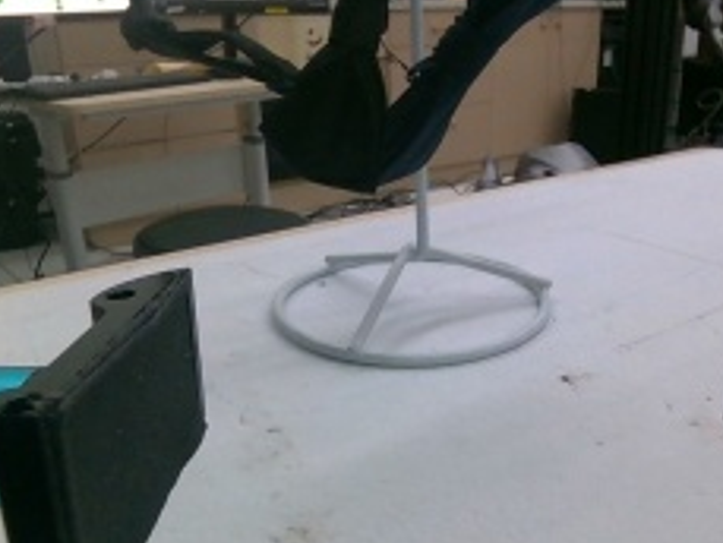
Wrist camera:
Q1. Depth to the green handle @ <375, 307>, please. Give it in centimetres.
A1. not in the image

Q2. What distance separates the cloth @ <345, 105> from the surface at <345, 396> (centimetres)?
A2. about 10.5 cm

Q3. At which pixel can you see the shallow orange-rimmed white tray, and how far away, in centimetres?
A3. no shallow orange-rimmed white tray in this image

